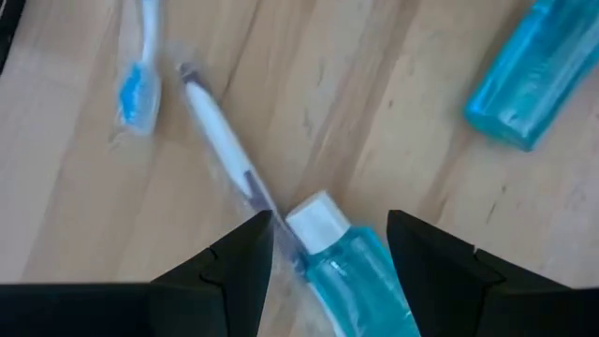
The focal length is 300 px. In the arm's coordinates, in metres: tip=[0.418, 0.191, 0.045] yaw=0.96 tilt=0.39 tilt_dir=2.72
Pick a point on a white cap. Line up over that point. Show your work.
White cap: pixel (318, 220)
Going straight down, the gripper lands at: (329, 213)
Gap right in the picture ≈ -0.005 m
Gap up in the picture ≈ -0.003 m
Picture right, in the arm's axes = (cos(yaw), sin(yaw)) = (cos(0.96), sin(0.96)) = (0.574, 0.819)
Picture up, in the arm's axes = (-sin(yaw), cos(yaw)) = (-0.819, 0.574)
Move = gap right × picture right + gap up × picture up = -0.005 × (0.574, 0.819) + (-0.003) × (-0.819, 0.574) = (0.000, -0.006) m
Target = tip + move = (0.418, 0.191) + (0.000, -0.006) = (0.418, 0.185) m
Length of the move = √(0.000² + (-0.006)²) = 0.006 m
Lined up before moving (within 0.02 m)? 0.006 < 0.02, so yes
